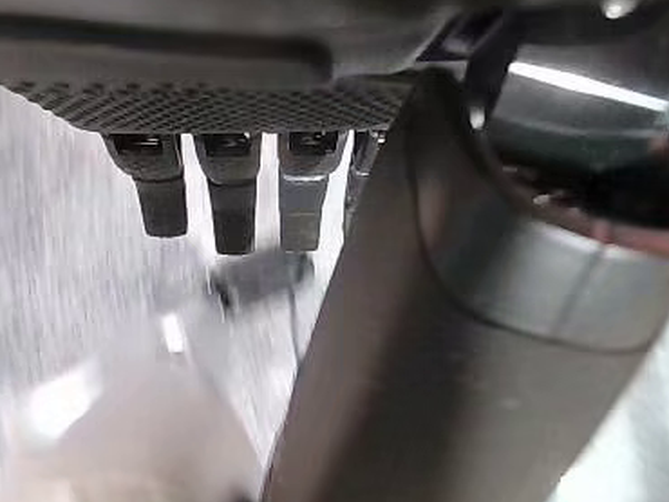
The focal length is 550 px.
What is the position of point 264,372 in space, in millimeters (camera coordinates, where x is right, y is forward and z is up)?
(-76, 582, -133)

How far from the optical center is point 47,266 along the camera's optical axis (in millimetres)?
567

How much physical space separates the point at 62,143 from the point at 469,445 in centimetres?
63.2

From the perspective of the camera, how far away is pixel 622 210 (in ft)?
0.203

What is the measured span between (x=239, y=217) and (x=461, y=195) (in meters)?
0.126

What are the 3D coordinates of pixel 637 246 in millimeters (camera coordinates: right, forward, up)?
(26, 51, 0)

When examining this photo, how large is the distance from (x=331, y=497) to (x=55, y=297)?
0.579 meters

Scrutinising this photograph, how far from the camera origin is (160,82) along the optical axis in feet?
0.223

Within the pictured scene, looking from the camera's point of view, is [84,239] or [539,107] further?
[84,239]

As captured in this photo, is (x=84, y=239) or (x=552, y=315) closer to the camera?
(x=552, y=315)

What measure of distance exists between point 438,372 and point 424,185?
19mm

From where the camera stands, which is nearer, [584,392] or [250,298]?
[584,392]

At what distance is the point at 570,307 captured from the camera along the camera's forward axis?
0.052m

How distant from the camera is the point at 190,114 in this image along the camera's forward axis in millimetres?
88

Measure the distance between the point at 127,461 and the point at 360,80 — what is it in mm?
142

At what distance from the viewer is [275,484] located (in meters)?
0.081

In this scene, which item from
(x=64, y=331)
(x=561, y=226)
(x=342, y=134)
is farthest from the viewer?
(x=64, y=331)

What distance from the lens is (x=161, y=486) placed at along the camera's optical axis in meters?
0.152

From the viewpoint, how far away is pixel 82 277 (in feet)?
1.872

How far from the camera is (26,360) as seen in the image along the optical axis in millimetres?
548

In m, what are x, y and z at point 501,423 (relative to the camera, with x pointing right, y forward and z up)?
(0.017, 0.059, -0.018)

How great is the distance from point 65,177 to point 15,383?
231 mm

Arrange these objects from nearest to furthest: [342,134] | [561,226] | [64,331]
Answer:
[561,226]
[342,134]
[64,331]
